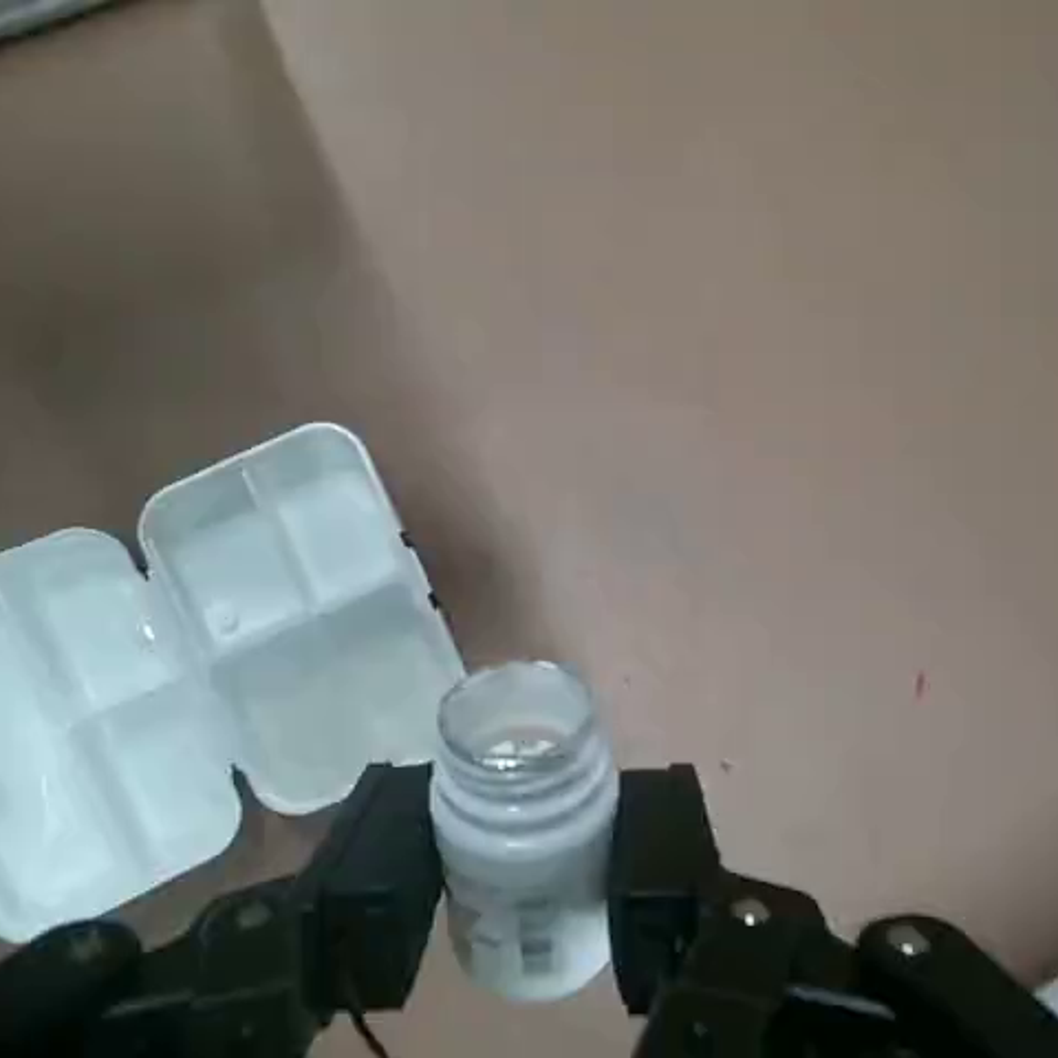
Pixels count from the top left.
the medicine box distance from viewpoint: 10.3 inches
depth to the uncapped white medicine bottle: 4.5 inches
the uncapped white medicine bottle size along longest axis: 2.1 inches
